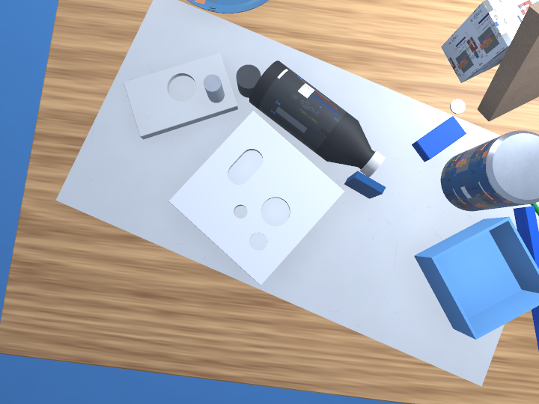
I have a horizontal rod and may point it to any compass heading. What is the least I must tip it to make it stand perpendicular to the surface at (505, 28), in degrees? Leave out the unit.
90
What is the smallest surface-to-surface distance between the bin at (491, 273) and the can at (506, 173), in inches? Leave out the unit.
0.5
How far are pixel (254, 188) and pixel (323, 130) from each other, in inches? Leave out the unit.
4.0
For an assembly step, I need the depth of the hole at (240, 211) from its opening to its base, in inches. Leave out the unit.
0.5
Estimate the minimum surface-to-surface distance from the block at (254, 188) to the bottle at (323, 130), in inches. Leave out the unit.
0.3
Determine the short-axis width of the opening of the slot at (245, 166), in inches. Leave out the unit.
1.0
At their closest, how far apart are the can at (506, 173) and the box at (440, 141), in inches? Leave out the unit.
0.6
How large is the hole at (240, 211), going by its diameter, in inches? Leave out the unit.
0.6
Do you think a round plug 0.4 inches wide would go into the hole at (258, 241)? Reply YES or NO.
YES
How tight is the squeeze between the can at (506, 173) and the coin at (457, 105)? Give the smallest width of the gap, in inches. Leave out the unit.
2.0
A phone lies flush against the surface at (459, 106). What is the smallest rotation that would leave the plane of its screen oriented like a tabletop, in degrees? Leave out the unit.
0
